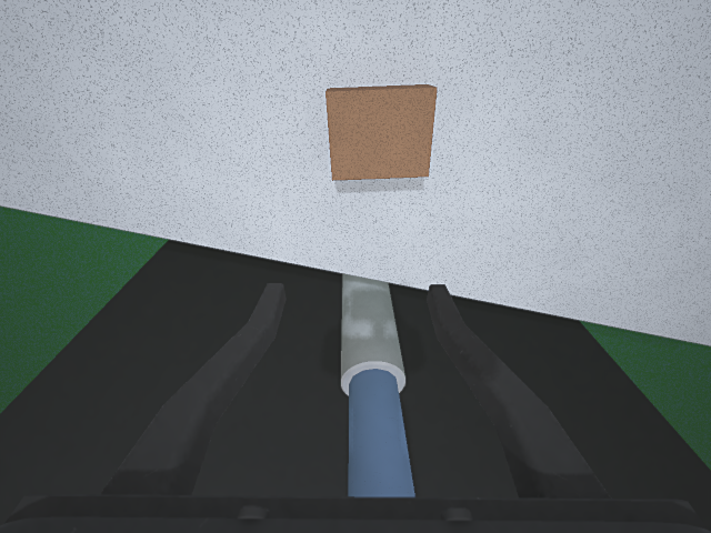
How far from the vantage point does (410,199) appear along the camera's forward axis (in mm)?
310

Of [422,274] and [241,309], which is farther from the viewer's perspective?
[241,309]

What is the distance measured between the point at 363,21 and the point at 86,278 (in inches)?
55.83

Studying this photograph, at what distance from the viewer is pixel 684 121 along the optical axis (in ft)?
0.91

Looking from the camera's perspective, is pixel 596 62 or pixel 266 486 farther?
pixel 266 486

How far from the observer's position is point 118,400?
0.52 m

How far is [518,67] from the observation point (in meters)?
0.25

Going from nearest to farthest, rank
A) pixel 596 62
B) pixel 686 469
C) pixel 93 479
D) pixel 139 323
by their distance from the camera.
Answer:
pixel 596 62 → pixel 93 479 → pixel 139 323 → pixel 686 469

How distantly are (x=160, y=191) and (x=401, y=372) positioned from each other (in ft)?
1.15

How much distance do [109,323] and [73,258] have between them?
0.74 m

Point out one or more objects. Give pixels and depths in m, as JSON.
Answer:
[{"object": "box", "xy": [380, 131], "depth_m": 0.244}]

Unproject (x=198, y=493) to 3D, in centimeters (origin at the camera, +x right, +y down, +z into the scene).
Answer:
(-22.3, 32.2, 44.9)

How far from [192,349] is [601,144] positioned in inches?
27.86

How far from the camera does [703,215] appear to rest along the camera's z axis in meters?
0.33

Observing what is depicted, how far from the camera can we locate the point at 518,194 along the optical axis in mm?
310

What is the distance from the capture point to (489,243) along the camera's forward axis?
34.0cm

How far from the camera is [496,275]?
36.4 centimetres

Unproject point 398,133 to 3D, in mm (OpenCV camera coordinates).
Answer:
(33, -103, 245)
